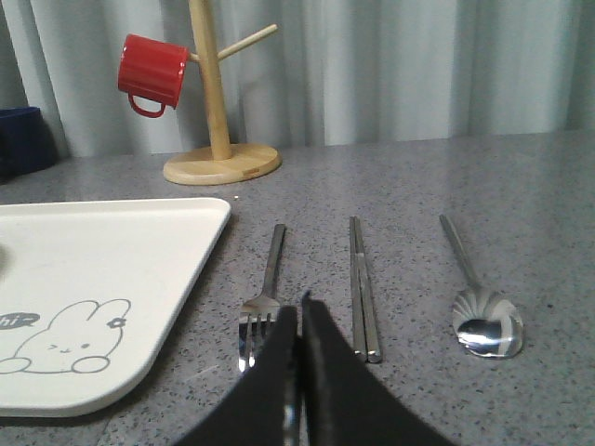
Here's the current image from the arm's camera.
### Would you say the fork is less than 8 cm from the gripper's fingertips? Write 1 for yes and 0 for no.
0

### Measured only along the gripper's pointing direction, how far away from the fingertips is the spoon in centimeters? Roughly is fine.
12 cm ahead.

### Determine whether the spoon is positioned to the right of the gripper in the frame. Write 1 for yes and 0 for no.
1

